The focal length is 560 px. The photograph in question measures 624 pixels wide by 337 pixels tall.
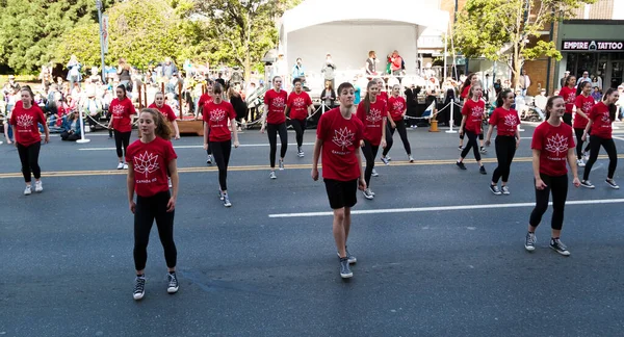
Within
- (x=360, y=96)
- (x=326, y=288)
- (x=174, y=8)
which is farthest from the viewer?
(x=174, y=8)

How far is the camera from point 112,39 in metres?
32.4

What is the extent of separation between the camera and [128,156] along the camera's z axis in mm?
4945

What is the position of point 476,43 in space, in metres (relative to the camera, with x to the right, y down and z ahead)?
(8.03, -6.10, 27.08)

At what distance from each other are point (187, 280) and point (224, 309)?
0.82 metres

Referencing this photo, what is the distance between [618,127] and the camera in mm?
19266

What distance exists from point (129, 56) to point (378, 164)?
77.7 feet

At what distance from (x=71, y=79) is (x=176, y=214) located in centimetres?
1668

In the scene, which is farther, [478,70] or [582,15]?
[478,70]

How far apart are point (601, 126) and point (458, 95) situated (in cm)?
1214

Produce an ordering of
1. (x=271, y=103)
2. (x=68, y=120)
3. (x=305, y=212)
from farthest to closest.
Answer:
(x=68, y=120)
(x=271, y=103)
(x=305, y=212)

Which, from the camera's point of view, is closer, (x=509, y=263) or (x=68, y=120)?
(x=509, y=263)

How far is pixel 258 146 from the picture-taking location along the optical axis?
580 inches

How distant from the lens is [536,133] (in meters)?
6.09

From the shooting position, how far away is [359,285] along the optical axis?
5.34m

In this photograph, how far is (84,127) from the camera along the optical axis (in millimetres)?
18125

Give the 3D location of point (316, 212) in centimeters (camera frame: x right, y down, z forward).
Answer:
(7, 63, 795)

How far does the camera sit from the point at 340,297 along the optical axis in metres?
5.05

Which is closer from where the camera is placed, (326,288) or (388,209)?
(326,288)

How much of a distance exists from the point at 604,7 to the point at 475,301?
30.0 metres

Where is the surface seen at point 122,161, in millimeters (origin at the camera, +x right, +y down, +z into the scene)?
(-3928, -140, 11508)

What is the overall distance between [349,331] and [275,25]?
25460 mm

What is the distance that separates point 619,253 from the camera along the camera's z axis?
619 cm
